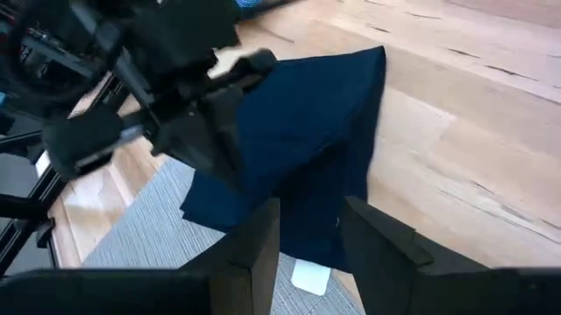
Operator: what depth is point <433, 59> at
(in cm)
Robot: roughly 28.4 cm
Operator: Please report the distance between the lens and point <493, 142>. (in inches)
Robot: roughly 9.3 in
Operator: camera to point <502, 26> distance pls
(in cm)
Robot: roughly 26.1 cm
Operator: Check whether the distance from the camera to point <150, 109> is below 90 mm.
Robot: no
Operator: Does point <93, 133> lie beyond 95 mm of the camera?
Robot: yes
